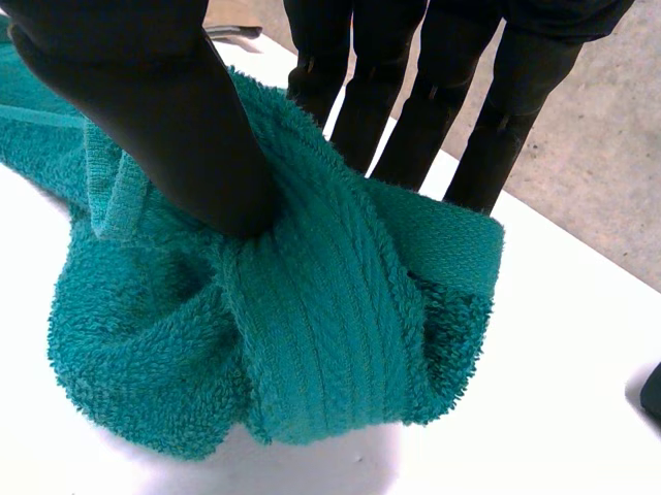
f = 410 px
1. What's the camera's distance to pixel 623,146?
About 54.2 centimeters.
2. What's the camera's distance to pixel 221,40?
About 62.4 centimeters.
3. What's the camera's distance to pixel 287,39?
About 81.3 centimeters.
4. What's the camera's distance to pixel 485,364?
About 26.2 centimeters.
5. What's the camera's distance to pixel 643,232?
About 55.2 centimeters.
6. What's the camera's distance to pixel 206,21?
About 58.1 centimeters.
